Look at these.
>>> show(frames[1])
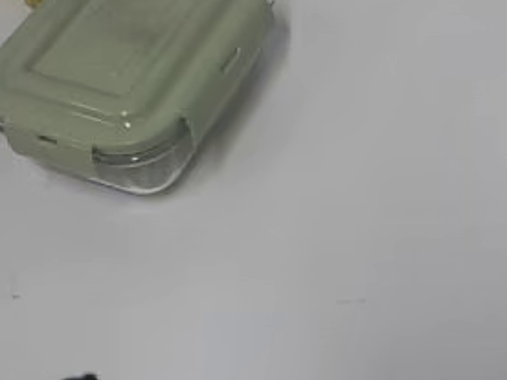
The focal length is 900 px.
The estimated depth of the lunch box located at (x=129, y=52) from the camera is 16.3 inches.
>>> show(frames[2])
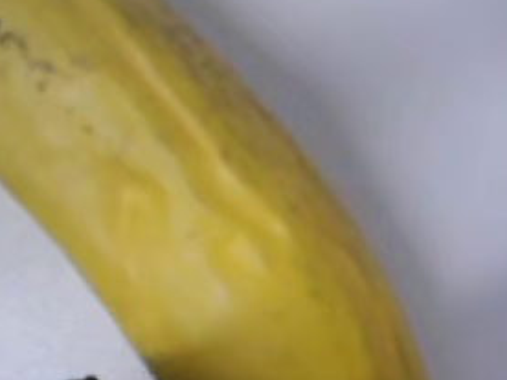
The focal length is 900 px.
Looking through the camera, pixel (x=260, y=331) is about 4.2 inches away.
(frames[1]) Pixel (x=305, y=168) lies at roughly 17.2 inches from the camera.
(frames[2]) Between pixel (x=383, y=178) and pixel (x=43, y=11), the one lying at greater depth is pixel (x=383, y=178).
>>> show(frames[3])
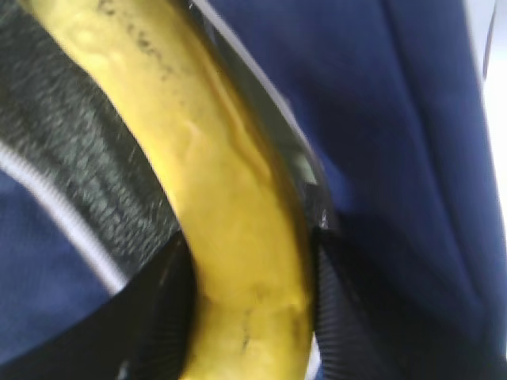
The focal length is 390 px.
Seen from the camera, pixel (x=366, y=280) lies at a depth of 3.4 inches.
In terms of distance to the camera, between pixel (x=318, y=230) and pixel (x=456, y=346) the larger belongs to pixel (x=318, y=230).
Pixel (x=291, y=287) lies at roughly 3.7 inches from the camera.
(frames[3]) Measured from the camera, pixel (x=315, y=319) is 4.3 inches away.
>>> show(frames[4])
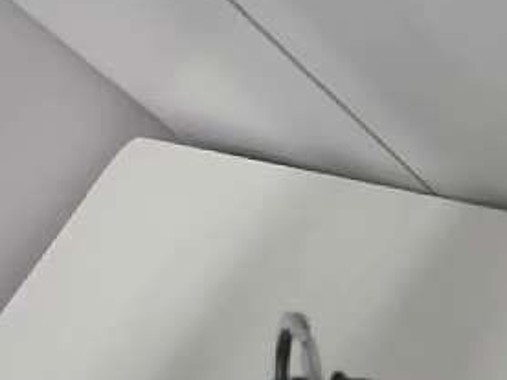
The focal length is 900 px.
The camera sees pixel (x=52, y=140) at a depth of 28.2 inches.
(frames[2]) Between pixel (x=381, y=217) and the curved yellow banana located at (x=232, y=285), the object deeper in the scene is pixel (x=381, y=217).
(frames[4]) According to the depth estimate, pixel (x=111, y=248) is 22.3 inches from the camera.
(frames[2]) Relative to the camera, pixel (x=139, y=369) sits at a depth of 6.0 inches.
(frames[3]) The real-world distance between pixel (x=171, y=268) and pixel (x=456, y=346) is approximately 2.4 inches.
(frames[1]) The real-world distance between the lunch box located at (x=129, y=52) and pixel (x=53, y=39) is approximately 1.5 inches.
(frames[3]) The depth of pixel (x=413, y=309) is 3.0 inches.
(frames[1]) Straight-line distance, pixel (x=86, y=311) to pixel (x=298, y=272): 3.7 inches.
